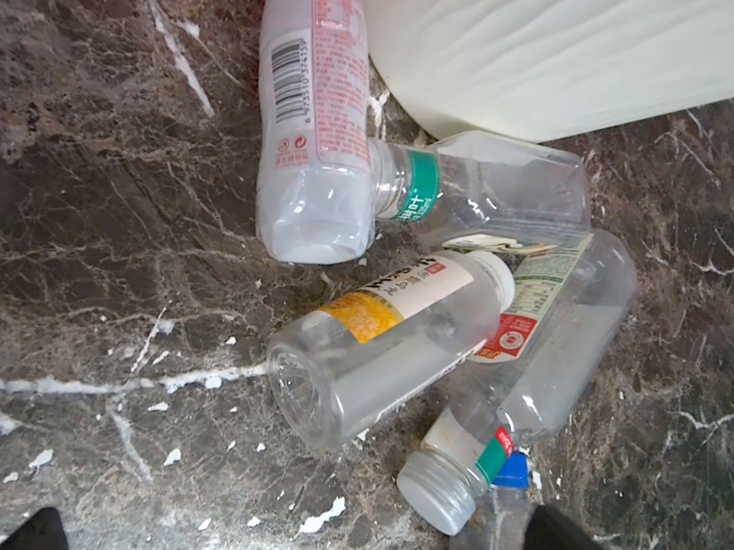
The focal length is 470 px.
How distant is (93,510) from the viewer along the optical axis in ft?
0.598

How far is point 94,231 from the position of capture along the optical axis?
0.188 meters

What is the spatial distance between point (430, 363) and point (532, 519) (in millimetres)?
135

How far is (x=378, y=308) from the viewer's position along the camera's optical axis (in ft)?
0.745

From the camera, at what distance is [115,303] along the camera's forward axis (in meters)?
0.192

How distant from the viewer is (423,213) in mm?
269

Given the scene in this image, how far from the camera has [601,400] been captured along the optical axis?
44.0 cm

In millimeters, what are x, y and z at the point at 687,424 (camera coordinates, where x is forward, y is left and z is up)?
(541, -322, -143)

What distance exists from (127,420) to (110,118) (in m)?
0.127

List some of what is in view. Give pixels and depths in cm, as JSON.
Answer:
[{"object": "yellow-label bottle", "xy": [381, 339], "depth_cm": 21.7}, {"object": "red-cap bottle", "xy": [312, 79], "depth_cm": 20.3}]

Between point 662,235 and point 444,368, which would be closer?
point 444,368

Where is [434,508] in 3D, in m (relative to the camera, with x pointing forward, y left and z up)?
(0.258, -0.033, -0.116)

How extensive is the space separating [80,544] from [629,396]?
18.07 inches

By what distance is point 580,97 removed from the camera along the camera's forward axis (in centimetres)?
25.8

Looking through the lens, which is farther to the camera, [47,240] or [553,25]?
[553,25]

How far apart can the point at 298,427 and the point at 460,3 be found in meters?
0.212

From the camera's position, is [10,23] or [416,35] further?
[416,35]

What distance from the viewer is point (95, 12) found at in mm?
194
